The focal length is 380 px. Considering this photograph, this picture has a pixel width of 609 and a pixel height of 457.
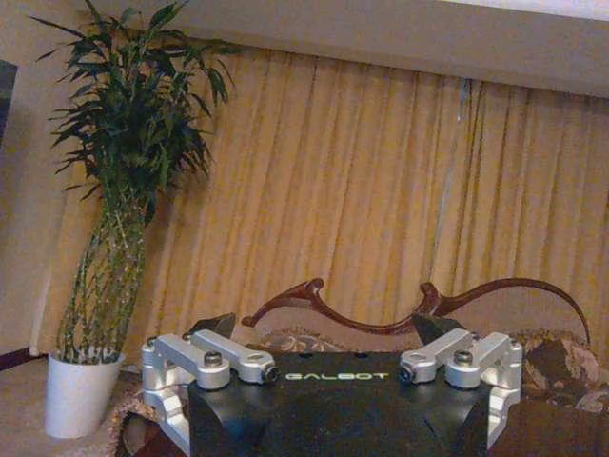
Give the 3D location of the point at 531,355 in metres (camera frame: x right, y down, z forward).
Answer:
(0.948, 0.517, 1.561)

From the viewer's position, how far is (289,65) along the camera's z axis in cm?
254.2

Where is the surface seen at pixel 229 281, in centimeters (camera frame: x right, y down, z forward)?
(-50.4, 32.0, 246.9)

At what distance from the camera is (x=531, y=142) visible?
2.44 m

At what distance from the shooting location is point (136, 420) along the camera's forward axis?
961 mm

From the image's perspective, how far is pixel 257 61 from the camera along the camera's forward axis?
2.56 metres

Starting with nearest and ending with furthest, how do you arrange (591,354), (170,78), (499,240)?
(591,354)
(170,78)
(499,240)

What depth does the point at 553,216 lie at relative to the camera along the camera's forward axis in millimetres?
2400

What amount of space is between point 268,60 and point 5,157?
5.507 ft

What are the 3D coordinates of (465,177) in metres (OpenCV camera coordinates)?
(1.040, -0.360, 2.430)

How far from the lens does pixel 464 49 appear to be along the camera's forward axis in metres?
2.08

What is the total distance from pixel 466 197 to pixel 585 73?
919 mm

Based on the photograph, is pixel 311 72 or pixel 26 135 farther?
pixel 311 72

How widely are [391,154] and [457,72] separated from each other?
0.65 metres

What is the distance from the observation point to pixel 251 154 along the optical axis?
2.51 metres

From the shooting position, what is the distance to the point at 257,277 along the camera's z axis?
8.073 feet

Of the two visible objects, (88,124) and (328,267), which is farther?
(328,267)

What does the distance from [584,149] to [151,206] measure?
2.71m

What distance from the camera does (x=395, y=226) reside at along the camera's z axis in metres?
2.43

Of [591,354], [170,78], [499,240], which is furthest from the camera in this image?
[499,240]

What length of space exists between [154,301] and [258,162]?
114.3cm

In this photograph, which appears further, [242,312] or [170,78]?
[242,312]

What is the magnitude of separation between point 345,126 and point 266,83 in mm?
616
